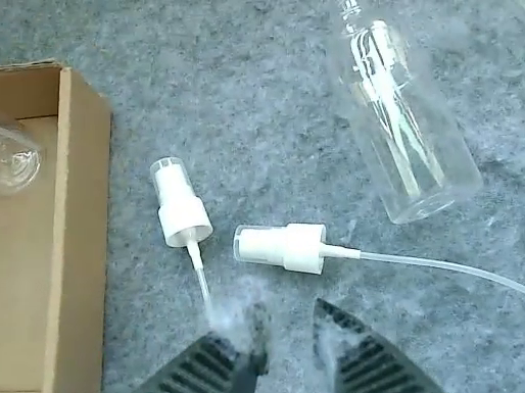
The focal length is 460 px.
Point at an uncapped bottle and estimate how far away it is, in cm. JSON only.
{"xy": [406, 138], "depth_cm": 22.5}
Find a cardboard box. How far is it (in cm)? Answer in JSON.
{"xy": [75, 256], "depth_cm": 20.4}
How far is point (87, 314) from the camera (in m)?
0.212
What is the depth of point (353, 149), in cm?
22.8
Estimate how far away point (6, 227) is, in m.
0.246
